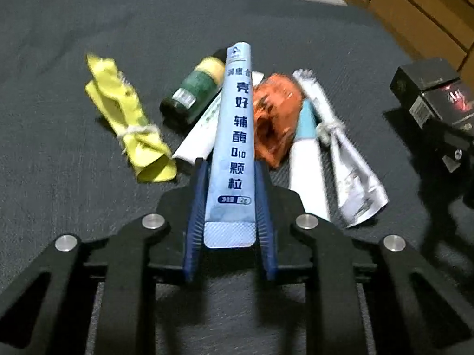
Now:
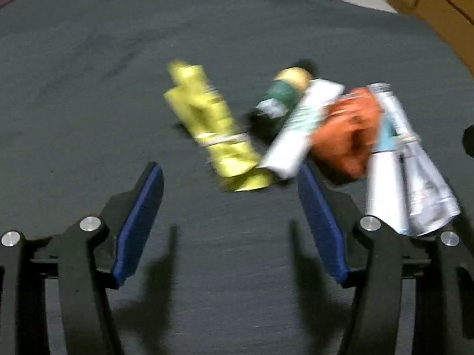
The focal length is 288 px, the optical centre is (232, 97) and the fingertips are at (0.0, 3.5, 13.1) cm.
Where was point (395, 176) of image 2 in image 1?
[320, 164]
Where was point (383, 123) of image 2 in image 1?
[304, 110]
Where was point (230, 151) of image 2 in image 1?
[141, 142]
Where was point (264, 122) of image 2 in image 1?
[177, 112]
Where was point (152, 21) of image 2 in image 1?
[89, 18]
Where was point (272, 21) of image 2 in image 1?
[204, 13]
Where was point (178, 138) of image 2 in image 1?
[99, 130]
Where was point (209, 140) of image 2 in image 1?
[124, 132]
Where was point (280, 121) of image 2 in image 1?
[196, 112]
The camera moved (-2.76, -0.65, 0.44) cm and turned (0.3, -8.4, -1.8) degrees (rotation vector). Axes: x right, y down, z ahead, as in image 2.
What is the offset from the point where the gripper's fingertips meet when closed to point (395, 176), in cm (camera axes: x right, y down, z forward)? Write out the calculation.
In image 1: (320, 164)
Lens distortion: too large to triangulate
Estimated depth ≈ 14.7 cm
Right of the camera ≈ 9.7 cm
Down from the camera ≈ 4.7 cm
Offset = (right, down, depth) − fingertips = (9.7, 4.7, 14.7) − (0.0, 3.5, 13.1) = (9.7, 1.2, 1.6) cm
Would closing now pinch that exact spot? no
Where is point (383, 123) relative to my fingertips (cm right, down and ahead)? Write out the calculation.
In image 1: (304, 110)
Lens distortion: too large to triangulate
Estimated depth ≈ 16.8 cm
Right of the camera ≈ 9.8 cm
Down from the camera ≈ 1.7 cm
Offset = (right, down, depth) − fingertips = (9.8, 1.7, 16.8) − (0.0, 3.5, 13.1) = (9.8, -1.8, 3.7) cm
Would closing now pinch that exact spot? no
